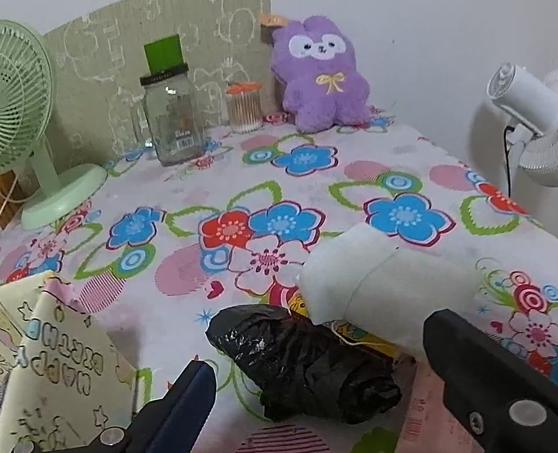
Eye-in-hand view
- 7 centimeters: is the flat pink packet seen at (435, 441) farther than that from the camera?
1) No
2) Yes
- 2
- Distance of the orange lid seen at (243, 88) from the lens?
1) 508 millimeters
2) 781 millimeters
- 1
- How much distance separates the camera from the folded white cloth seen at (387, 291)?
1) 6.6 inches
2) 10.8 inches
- 1
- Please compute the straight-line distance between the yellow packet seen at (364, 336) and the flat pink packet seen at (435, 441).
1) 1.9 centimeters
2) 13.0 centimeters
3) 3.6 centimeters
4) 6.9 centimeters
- 4
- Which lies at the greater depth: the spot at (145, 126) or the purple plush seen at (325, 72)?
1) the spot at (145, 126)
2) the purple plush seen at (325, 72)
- 1
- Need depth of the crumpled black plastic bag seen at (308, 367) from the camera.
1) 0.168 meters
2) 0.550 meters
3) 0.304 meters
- 1
